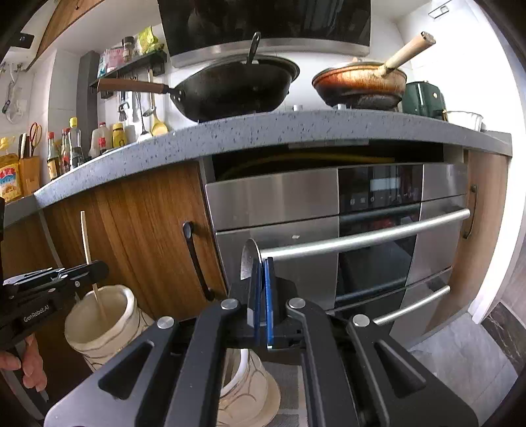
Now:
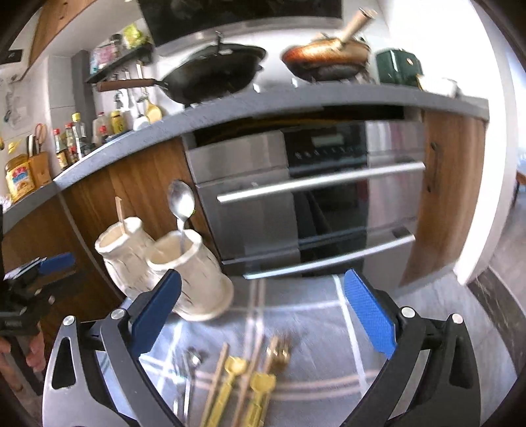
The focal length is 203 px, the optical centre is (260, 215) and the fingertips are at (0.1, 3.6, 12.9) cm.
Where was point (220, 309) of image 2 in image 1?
[264, 419]
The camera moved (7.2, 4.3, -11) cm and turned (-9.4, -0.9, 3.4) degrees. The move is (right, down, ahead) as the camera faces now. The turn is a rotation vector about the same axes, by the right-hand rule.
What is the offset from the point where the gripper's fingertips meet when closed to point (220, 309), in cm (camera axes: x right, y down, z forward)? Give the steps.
Same point in image 1: (264, 419)
Lens distortion: too large to triangulate
Depth by eye ≈ 25.9 cm
Right of the camera ≈ -5.6 cm
Down from the camera ≈ 13.2 cm
Offset = (right, down, depth) - fingertips = (-5.6, 13.2, 25.9) - (0.1, 3.6, 12.9) = (-5.7, 9.6, 13.0) cm
Would the fingertips close on that exact spot? no
